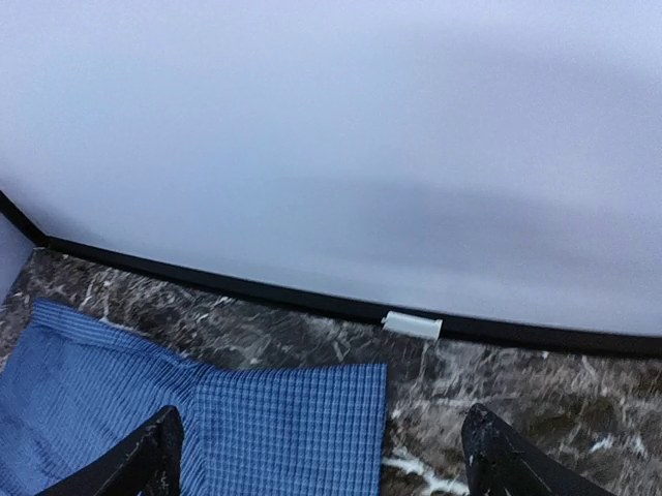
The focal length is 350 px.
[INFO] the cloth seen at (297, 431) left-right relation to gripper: left
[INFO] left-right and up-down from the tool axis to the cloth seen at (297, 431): left 0.02 m / down 0.20 m
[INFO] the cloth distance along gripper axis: 0.14 m
